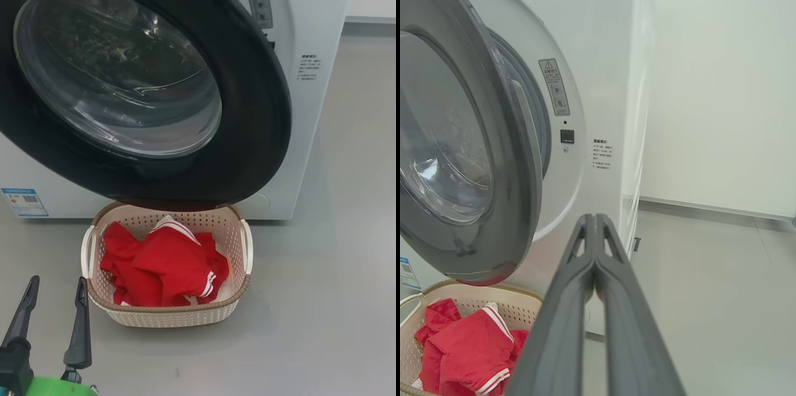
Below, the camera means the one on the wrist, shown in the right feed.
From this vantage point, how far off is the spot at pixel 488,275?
387 mm.

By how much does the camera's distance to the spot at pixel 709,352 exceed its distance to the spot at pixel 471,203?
91 mm.

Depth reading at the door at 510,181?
287 mm.

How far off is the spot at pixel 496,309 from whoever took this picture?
529 mm.

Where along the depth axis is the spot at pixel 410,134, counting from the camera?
497 mm.

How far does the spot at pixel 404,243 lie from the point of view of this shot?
589 mm.

